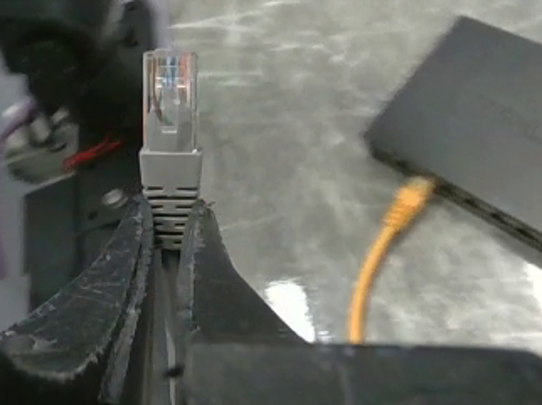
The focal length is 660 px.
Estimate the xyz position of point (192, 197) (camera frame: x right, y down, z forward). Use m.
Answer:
(-0.017, -0.001, 0.141)

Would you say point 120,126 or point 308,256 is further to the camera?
point 120,126

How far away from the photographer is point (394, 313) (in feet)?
1.212

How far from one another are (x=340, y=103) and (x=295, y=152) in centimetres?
4.4

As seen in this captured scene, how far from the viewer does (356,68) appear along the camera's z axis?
1.455ft

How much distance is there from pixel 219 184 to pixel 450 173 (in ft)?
0.484

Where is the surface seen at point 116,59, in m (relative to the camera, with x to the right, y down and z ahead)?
(-0.102, -0.095, 0.427)

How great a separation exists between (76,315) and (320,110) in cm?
36.7

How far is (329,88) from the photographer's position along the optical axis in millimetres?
443

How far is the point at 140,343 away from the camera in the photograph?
0.082 meters

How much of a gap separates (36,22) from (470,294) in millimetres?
274

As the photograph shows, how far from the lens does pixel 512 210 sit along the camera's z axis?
1.138 ft

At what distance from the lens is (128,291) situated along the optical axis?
0.305ft

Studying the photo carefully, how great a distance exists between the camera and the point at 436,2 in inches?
17.57

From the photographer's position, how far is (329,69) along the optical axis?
450 millimetres

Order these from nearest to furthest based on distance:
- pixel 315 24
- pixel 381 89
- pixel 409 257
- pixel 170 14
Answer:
pixel 409 257 → pixel 381 89 → pixel 315 24 → pixel 170 14

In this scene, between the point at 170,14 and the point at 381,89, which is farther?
the point at 170,14

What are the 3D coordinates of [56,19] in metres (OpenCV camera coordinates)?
(-0.118, -0.101, 0.349)

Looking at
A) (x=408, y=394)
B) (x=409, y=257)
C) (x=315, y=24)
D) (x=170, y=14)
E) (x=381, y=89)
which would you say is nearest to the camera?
(x=408, y=394)

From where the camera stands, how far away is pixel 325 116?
434 millimetres

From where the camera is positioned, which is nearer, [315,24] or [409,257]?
[409,257]

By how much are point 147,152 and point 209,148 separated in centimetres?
31.5

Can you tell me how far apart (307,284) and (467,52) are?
0.164 meters
